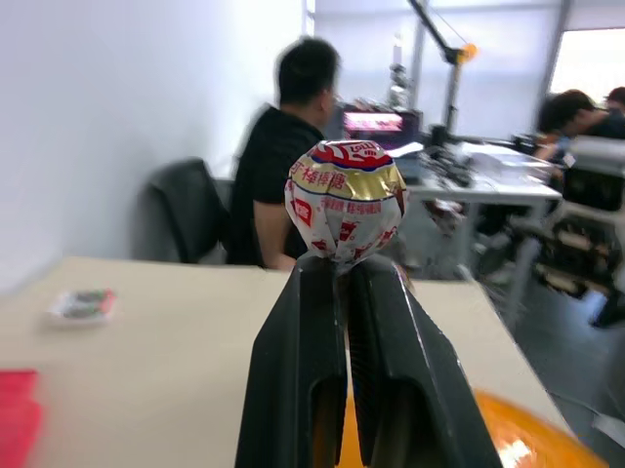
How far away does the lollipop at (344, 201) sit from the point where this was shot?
Its depth is about 78mm.
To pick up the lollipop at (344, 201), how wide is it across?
About 26mm.
